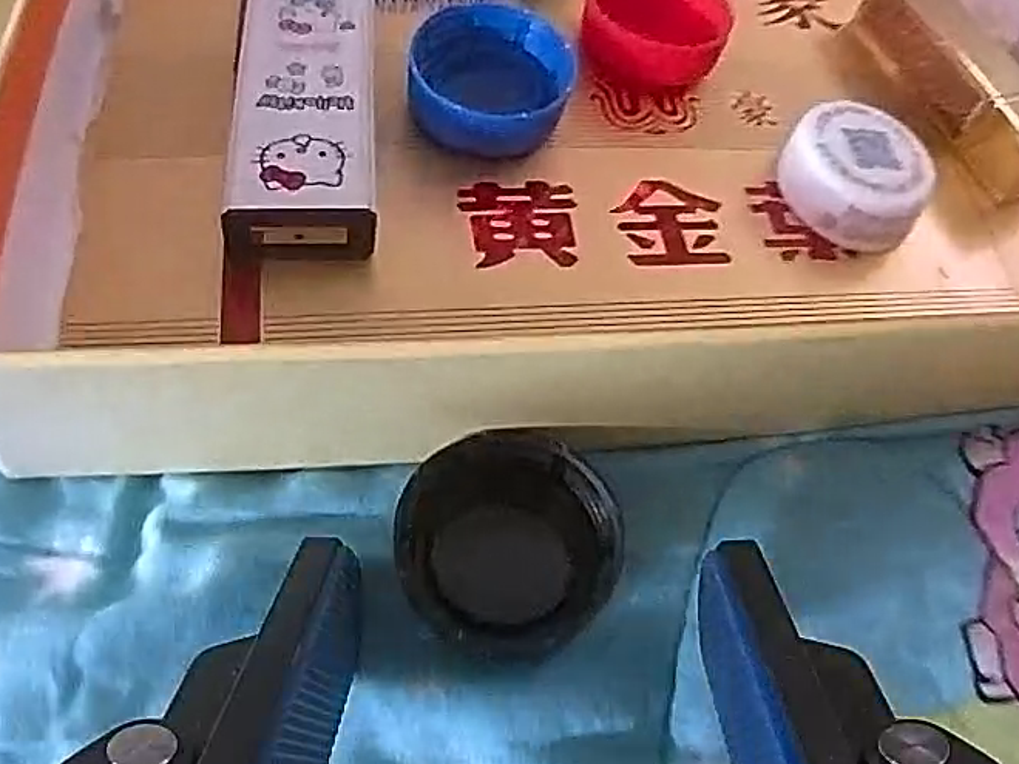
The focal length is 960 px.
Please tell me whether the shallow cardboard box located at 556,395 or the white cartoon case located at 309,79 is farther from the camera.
The white cartoon case
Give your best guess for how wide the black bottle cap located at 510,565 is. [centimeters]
3.0 centimeters
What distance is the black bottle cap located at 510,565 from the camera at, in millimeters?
121 millimeters
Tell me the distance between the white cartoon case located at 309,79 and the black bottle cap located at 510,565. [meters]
0.088 meters
